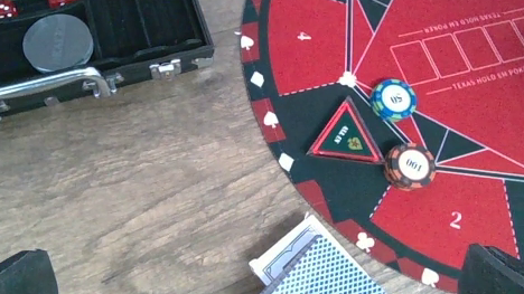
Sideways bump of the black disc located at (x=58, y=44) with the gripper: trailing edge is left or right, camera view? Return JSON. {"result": "right"}
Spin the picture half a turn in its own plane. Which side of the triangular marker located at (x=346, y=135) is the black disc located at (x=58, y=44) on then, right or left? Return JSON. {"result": "right"}
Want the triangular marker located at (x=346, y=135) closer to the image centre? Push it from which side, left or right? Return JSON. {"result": "right"}
